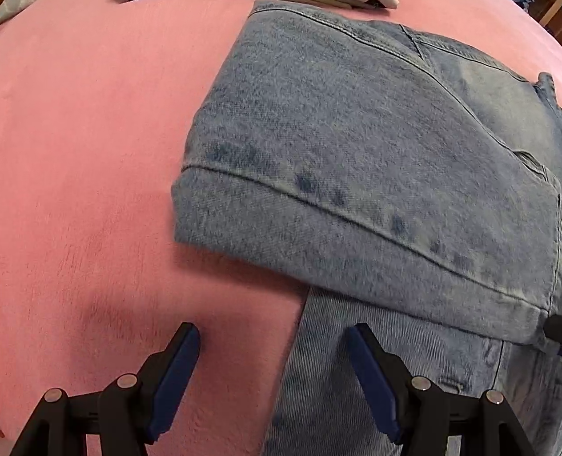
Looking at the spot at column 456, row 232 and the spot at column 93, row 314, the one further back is the spot at column 456, row 232.
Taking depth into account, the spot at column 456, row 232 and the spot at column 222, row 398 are 0.16 metres apart.
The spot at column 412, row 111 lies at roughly 0.16 metres from the camera.
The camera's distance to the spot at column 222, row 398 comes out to 0.11 metres.
